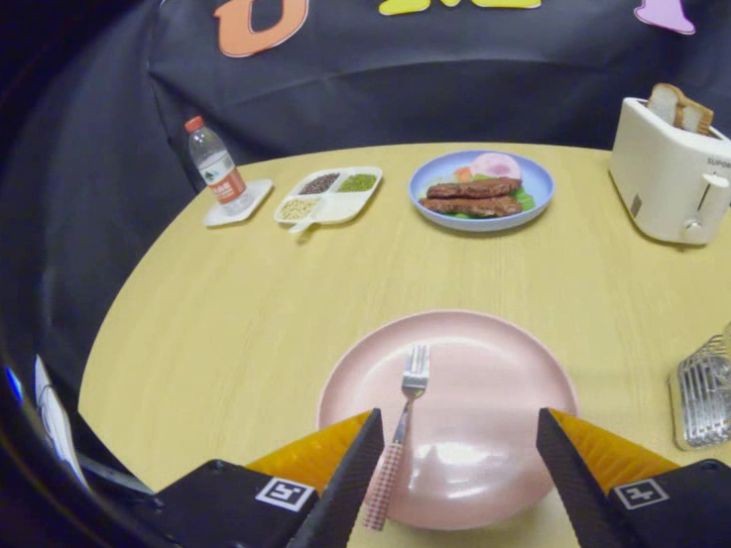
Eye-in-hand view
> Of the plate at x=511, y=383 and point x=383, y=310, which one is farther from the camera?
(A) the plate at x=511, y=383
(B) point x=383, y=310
(B)
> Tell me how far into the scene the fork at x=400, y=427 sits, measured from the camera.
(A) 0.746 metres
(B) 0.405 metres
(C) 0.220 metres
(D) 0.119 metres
(C)
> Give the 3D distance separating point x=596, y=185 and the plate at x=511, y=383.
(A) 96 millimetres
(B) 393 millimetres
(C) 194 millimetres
(B)
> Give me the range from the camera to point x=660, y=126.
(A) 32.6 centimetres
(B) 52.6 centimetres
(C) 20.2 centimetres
(C)
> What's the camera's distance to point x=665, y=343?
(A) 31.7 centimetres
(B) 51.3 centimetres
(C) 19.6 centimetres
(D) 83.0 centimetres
(C)
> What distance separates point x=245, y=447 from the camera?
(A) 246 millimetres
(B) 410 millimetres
(A)
